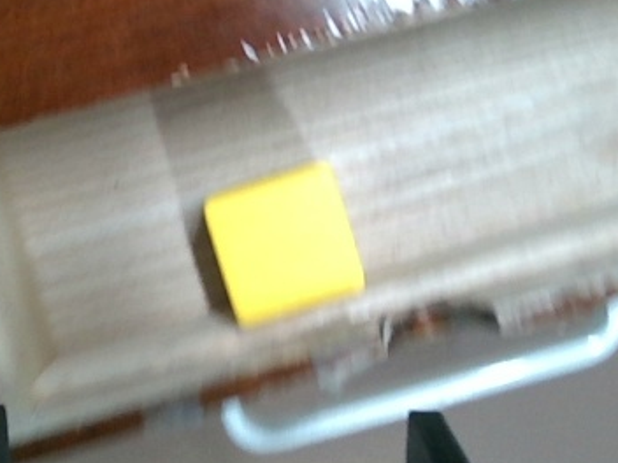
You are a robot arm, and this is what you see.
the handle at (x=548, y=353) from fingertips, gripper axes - 127mm right, 22mm down and 103mm forward.
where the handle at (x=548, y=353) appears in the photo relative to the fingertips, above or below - Above.
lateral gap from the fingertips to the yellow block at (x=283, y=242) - 21mm right.
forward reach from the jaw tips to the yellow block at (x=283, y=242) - 87mm.
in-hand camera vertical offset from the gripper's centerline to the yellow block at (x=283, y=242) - 27mm up.
